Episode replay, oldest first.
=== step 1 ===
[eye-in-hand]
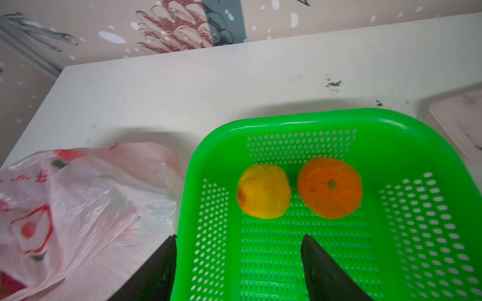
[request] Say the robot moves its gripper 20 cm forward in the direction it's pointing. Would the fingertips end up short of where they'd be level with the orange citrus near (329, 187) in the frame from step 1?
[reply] nope
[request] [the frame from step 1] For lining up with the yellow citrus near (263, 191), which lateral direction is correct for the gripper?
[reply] right
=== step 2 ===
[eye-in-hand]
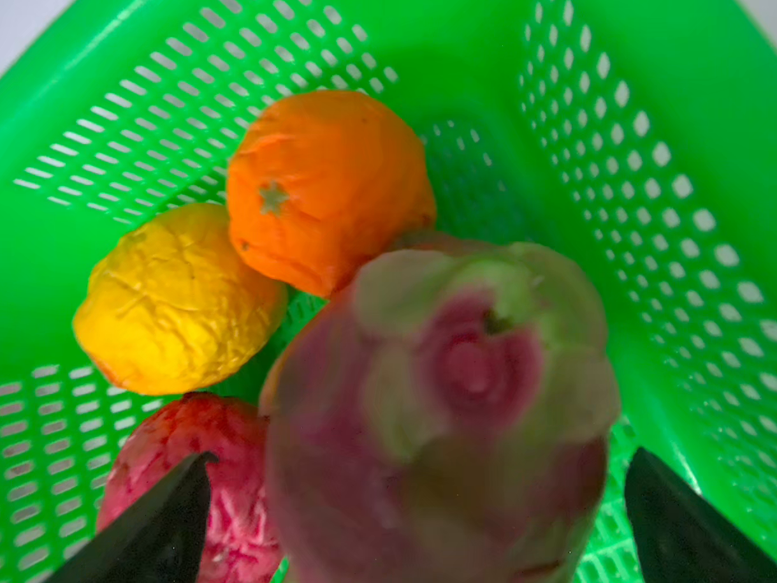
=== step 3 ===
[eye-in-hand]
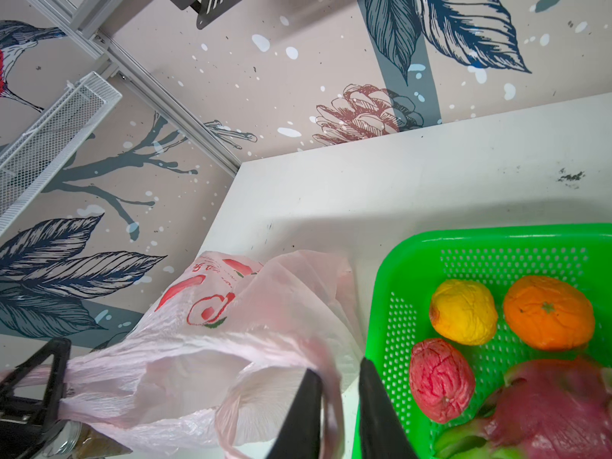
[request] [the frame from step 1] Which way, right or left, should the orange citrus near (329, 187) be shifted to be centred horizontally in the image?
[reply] left
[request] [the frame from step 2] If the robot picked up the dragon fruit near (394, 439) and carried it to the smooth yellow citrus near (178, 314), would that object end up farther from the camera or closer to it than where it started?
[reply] farther
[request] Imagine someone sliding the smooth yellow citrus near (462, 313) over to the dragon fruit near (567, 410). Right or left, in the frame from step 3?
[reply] right
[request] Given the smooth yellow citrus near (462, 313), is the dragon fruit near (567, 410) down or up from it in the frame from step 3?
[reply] down
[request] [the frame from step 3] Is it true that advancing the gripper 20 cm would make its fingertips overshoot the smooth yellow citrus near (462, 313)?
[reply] yep
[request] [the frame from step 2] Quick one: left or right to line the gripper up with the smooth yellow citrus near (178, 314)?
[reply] left
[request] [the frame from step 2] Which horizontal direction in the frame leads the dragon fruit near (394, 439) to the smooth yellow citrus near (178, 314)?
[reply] left
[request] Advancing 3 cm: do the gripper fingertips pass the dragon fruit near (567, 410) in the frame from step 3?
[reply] nope
